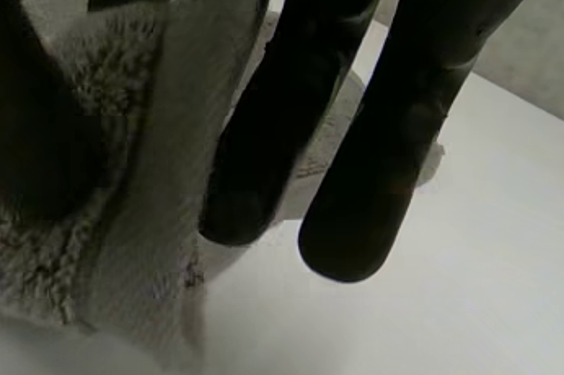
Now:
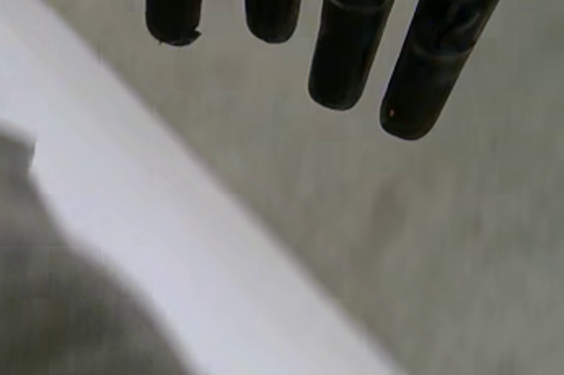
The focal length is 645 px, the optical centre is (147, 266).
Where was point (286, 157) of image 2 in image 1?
out of view
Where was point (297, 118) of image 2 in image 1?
out of view
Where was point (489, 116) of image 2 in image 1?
out of view
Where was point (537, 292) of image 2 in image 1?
out of view
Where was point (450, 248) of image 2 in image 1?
out of view
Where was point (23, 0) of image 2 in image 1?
out of view
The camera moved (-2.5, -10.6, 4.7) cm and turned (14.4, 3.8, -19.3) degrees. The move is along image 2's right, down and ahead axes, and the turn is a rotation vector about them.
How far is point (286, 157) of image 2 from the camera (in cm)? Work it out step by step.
Same point in image 1: out of view, so can't triangulate
Depth by eye ≈ 68.7 cm
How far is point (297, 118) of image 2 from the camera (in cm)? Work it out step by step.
Same point in image 1: out of view, so can't triangulate
Depth by eye ≈ 67.8 cm
